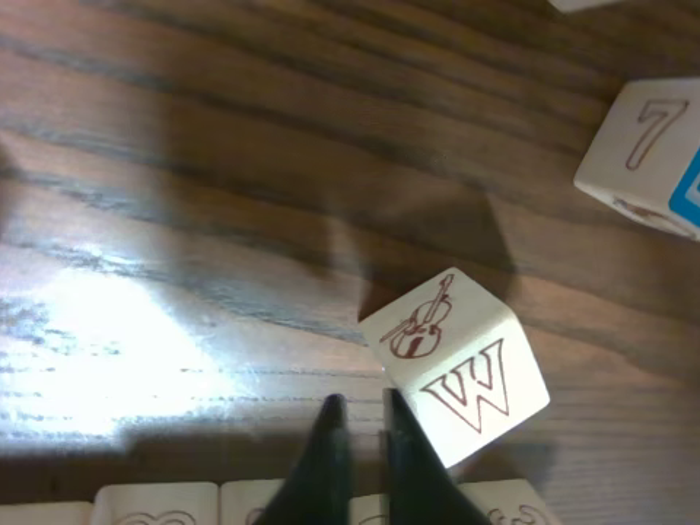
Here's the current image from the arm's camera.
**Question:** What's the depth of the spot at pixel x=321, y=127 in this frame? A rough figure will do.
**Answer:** 0.11 m from the camera.

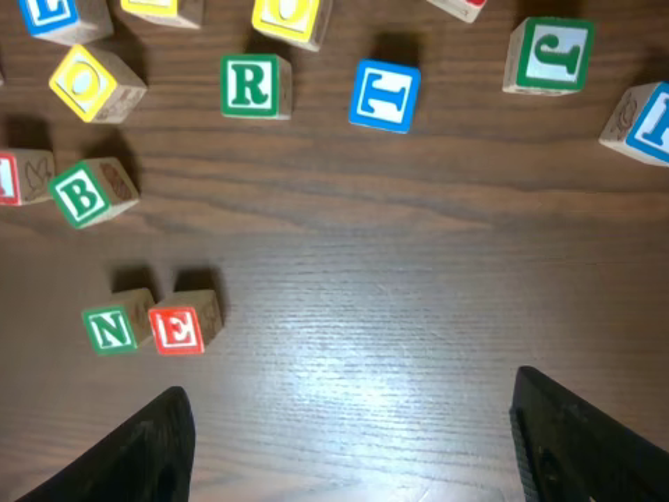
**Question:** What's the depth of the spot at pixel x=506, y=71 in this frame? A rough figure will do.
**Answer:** 0.23 m from the camera.

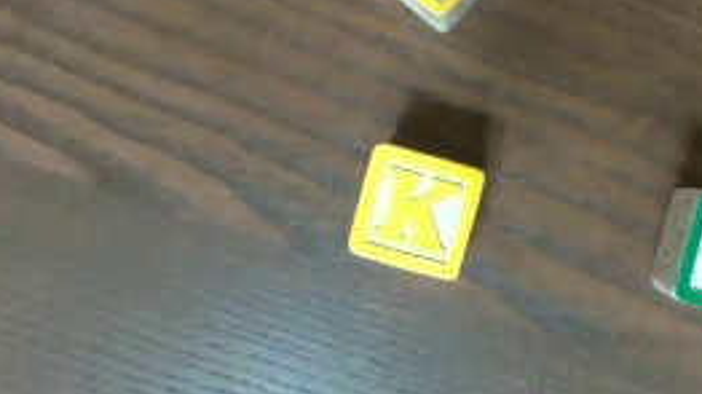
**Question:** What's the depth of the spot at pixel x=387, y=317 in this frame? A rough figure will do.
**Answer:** 0.26 m from the camera.

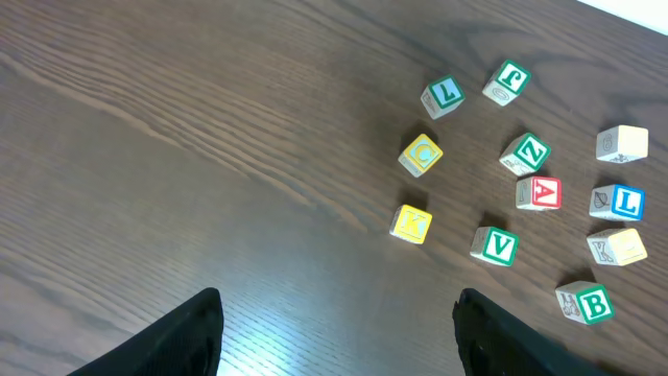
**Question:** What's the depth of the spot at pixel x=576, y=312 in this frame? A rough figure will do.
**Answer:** 0.32 m from the camera.

